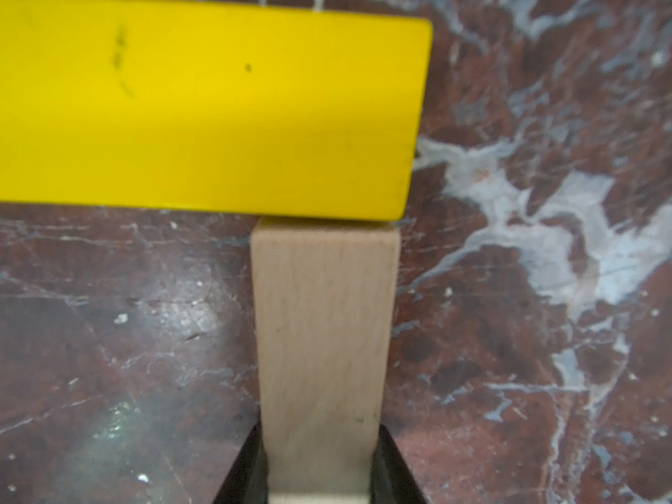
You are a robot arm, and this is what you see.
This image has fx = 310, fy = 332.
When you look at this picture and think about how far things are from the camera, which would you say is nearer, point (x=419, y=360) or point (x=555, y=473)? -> Point (x=419, y=360).
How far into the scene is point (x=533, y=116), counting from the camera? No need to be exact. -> 70 mm.
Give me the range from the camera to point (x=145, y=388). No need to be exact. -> 86 mm.
